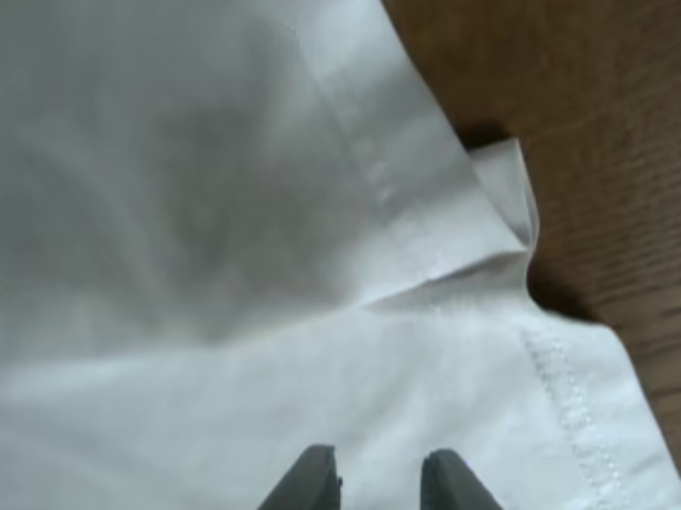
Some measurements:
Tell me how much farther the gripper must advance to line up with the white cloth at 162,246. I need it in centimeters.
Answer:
7.1 cm
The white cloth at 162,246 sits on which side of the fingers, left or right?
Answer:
left
